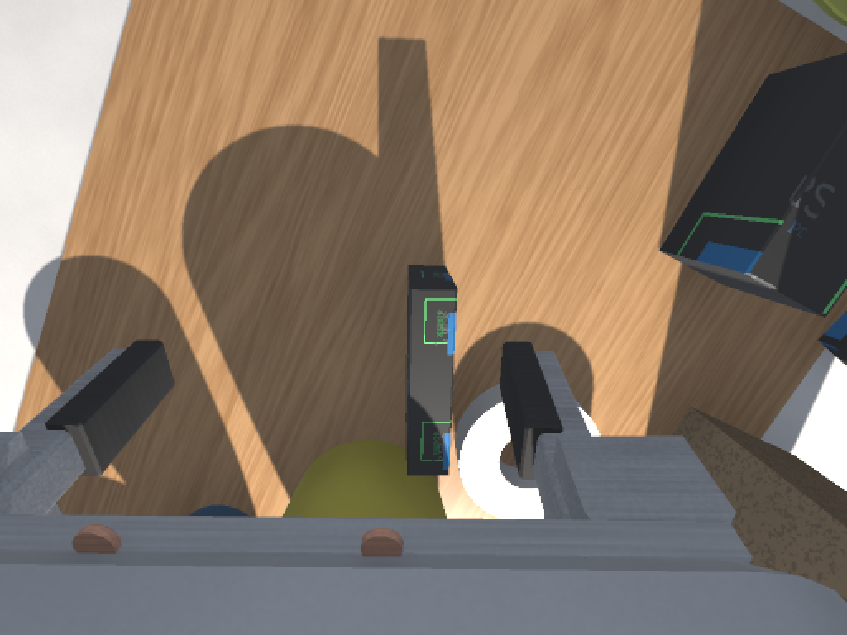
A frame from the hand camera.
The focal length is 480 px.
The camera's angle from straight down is 16°.
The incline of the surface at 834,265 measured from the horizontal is 0°.
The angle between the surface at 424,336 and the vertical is 90°.
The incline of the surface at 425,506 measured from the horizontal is 86°.
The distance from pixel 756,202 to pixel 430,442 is 156 mm.
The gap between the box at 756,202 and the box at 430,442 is 103 mm.
